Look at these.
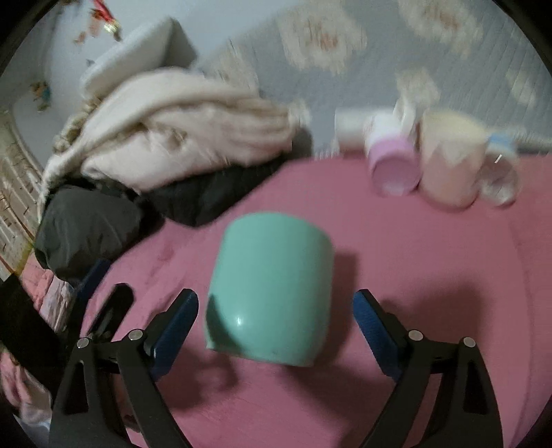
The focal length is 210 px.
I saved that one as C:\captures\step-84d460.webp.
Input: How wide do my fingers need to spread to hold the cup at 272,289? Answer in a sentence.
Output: The estimated width of the cup at 272,289 is 80 mm.
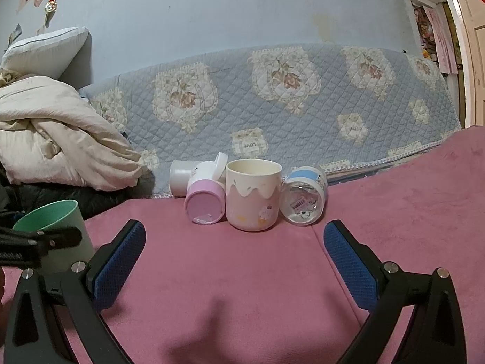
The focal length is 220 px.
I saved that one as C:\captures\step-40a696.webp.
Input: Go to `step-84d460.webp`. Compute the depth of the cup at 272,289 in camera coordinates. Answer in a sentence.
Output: Seen from the camera, the cup at 272,289 lies at a depth of 114 mm.
